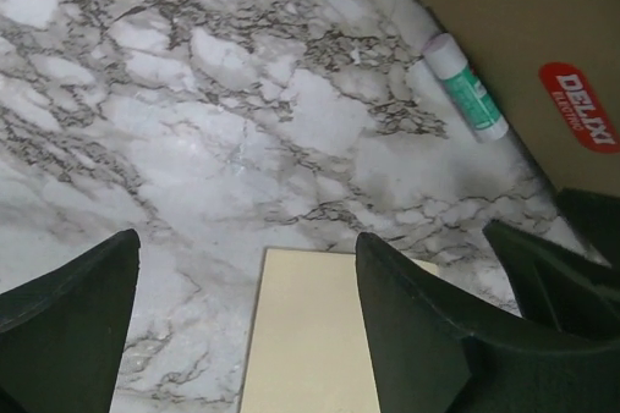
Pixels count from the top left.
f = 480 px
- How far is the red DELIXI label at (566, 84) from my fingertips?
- approximately 23.0 cm
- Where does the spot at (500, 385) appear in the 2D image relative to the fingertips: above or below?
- below
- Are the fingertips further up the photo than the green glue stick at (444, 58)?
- no
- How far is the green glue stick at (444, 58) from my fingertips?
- approximately 20.9 cm
